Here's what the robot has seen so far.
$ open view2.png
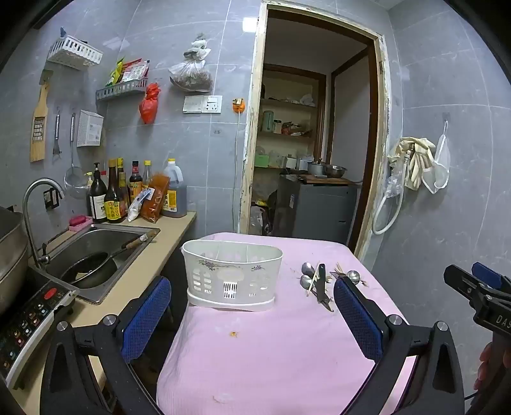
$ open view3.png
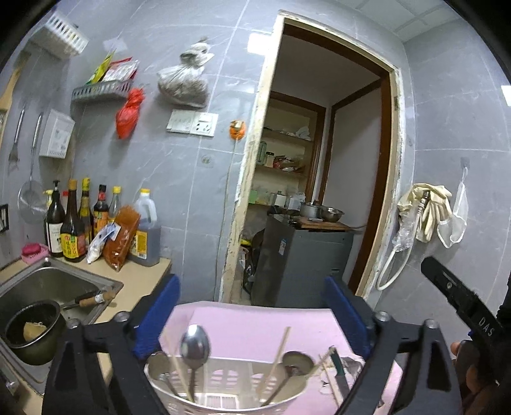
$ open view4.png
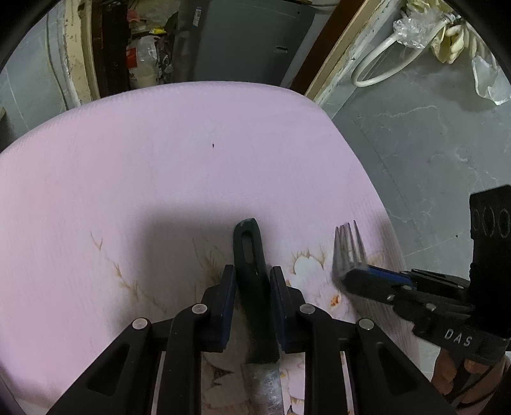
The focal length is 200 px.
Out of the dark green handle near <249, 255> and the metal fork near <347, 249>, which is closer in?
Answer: The dark green handle, by the look of it.
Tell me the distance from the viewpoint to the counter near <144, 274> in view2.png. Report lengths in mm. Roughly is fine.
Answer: The camera is 431 mm from the counter near <144, 274> in view2.png.
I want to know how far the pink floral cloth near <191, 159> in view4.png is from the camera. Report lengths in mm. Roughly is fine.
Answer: Estimated at 137 mm.
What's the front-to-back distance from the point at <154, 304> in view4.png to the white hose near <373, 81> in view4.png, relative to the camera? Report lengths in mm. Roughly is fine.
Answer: by 296 mm
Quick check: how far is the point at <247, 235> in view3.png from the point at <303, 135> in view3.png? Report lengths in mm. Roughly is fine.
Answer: The distance is about 1218 mm.
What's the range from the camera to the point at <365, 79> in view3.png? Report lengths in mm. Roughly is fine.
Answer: I'd estimate 1084 mm.
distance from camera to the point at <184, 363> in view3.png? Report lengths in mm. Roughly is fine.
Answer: The camera is 185 mm from the point at <184, 363> in view3.png.
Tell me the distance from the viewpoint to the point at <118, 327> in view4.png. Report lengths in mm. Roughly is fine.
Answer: The camera is 89 mm from the point at <118, 327> in view4.png.
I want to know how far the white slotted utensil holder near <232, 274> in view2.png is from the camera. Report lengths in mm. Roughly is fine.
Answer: It's 341 mm away.
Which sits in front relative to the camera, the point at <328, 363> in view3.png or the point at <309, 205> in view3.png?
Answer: The point at <328, 363> in view3.png is in front.
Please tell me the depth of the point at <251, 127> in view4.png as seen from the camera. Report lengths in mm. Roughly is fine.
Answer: 162 mm, roughly.
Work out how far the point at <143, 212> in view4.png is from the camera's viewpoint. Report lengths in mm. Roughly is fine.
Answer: Somewhere near 118 mm.
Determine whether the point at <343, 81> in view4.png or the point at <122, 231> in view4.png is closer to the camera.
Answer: It's the point at <122, 231> in view4.png.
